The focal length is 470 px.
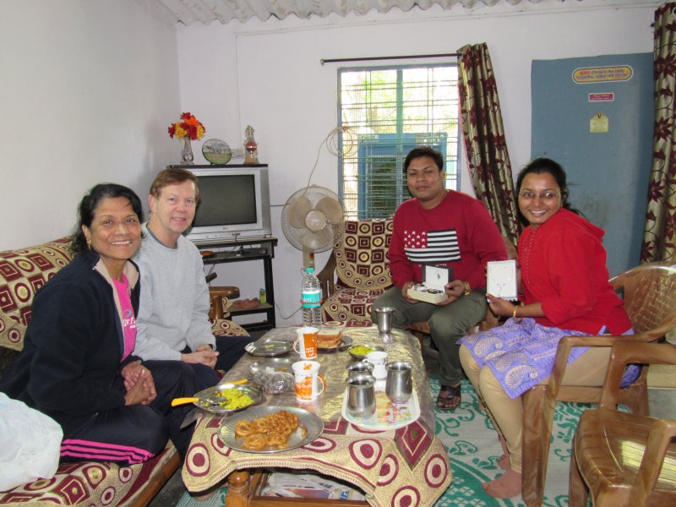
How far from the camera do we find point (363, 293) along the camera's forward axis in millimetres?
3861

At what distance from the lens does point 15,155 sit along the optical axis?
101 inches

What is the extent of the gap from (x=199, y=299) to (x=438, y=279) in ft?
4.90

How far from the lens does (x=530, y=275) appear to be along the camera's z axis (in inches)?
90.6

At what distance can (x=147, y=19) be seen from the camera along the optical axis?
412 cm

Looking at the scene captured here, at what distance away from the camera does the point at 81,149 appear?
3.17 metres

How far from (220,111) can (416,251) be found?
269 cm

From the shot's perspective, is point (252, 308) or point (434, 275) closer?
point (434, 275)

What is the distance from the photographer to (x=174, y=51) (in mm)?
4656

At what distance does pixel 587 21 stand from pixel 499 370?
12.1 ft

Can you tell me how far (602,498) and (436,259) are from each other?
1.98m

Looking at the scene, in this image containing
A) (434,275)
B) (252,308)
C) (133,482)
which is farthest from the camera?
(252,308)

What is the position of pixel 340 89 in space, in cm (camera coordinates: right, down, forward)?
(2, -161, 460)

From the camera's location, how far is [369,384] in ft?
5.19

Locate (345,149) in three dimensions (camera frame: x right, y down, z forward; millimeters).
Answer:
(72, -1040, 4652)

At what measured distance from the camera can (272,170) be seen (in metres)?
4.77

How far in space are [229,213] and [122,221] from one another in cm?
236

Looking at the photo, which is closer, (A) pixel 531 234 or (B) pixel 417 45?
(A) pixel 531 234

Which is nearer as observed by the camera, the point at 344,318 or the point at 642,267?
the point at 642,267

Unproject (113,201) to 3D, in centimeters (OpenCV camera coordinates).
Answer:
(-90, -21, 188)

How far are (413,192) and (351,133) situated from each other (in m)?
1.68

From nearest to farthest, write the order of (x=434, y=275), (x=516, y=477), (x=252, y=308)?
(x=516, y=477) < (x=434, y=275) < (x=252, y=308)

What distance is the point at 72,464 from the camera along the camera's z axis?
1.65 m
